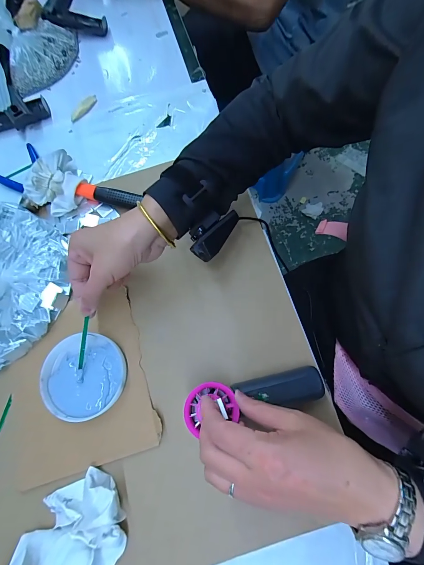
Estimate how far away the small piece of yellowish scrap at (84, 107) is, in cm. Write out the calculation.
Edges: (71, 120), (96, 96)
Real span ≈ 6.1 cm
Span in the image = √((96 - 71)² + (120 - 96)²) = 35 px
Focal length ≈ 270 px
Distance = focal length · real span / span in the image = 270 · 6.1 / 35 = 47.1 cm
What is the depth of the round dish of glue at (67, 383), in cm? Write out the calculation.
Edges: (78, 333), (78, 422)
Real span ≈ 11.2 cm
Span in the image = 422 - 333 = 89 px
Distance = focal length · real span / span in the image = 270 · 11.2 / 89 = 34.0 cm
